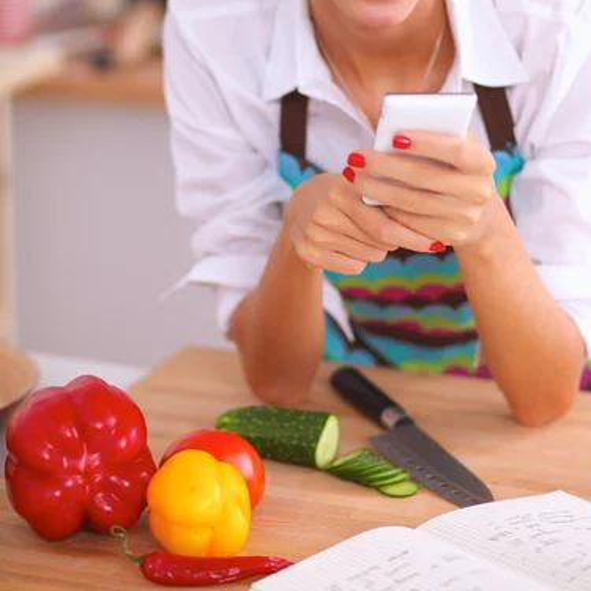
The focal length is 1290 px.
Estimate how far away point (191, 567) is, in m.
0.987
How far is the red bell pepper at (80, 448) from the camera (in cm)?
106.1
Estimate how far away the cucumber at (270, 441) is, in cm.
119.3
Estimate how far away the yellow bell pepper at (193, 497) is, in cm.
102.1
